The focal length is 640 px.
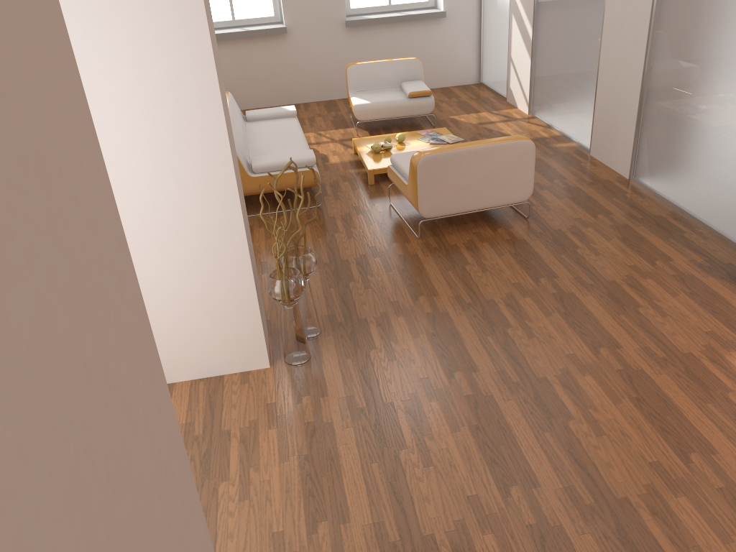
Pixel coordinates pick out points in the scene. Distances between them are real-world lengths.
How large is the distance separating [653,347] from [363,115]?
4.54 m

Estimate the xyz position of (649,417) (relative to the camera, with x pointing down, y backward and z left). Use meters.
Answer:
(0.66, -2.94, -1.30)

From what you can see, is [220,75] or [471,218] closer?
[220,75]

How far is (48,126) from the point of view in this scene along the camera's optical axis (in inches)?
23.5

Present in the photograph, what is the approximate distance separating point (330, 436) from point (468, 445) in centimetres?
64

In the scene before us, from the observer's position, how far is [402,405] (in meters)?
3.14

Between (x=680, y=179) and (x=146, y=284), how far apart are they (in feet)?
12.8

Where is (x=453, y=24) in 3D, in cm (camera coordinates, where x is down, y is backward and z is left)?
(-339, -858, -116)

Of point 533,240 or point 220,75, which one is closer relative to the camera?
point 220,75

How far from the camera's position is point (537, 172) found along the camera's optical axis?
580cm

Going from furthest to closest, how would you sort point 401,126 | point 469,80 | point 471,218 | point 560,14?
point 469,80
point 401,126
point 560,14
point 471,218

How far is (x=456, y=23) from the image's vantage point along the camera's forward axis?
858cm

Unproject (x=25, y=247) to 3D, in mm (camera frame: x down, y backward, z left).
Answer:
(-23, -506, 272)

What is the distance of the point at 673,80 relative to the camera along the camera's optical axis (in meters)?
4.73

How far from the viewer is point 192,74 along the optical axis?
8.92 feet

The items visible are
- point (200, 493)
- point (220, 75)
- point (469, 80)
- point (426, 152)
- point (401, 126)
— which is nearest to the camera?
point (200, 493)

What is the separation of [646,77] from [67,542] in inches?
215

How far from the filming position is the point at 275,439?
118 inches

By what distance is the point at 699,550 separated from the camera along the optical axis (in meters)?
2.33

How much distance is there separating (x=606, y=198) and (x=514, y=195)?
94 centimetres

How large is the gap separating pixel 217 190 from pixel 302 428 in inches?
47.0

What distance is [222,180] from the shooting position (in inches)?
116

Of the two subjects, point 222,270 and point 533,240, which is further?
point 533,240
